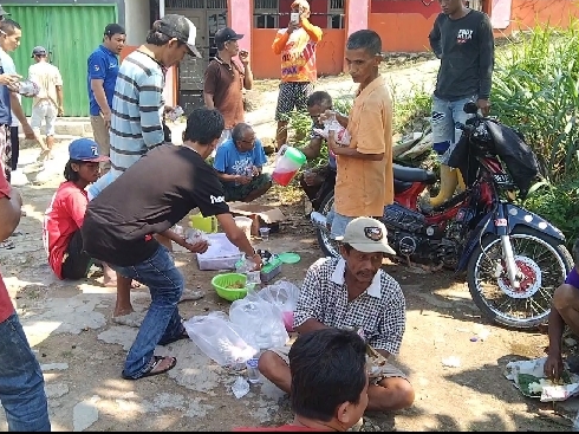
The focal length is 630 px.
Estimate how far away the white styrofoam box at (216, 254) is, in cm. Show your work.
Edges: (196, 254), (242, 254)
Physical size ≈ 37.4 cm
Size in the image = 242 − 196 = 46 px
Distance = focal length × physical size ÷ size in the image = 630 × 37.4 ÷ 46 = 512.2 cm
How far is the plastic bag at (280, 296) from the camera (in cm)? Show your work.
Edges: (261, 288), (295, 308)
Physical size ≈ 27.3 cm
Size in the image = √((295 − 261)² + (308 − 288)²) = 39 px
Distance = focal length × physical size ÷ size in the image = 630 × 27.3 ÷ 39 = 441.0 cm
